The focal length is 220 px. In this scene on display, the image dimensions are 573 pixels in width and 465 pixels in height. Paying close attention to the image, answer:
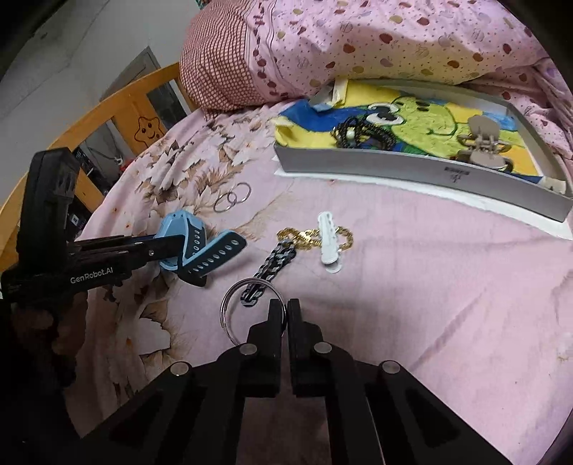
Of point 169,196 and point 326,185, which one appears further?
point 169,196

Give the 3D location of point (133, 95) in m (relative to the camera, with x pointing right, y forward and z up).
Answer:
(-0.378, 0.356, 0.390)

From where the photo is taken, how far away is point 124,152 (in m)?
1.531

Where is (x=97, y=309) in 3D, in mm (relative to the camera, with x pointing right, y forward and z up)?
(-216, 182, -70)

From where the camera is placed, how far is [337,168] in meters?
0.200

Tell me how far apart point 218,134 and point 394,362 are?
0.453 metres

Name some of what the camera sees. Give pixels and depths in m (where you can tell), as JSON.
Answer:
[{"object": "white hair clip", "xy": [330, 239], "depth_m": 0.160}, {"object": "grey tray", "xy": [423, 171], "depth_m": 0.154}, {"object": "pillow", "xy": [358, 43]}, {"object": "dark braided chain", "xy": [269, 268]}, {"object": "dark beaded strand", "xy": [362, 134]}, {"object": "large silver ring", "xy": [247, 307]}]

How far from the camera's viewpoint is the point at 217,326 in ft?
0.476

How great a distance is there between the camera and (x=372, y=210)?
167 millimetres

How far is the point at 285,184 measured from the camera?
0.223 meters

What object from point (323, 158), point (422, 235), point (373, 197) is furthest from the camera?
point (323, 158)

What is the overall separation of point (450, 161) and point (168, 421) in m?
0.225

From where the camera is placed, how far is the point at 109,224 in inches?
11.65

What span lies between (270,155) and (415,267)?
22.1 centimetres

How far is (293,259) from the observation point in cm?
16.3

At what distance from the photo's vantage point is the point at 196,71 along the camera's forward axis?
343 millimetres

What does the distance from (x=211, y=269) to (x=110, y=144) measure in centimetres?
216.5

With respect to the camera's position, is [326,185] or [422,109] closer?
[326,185]
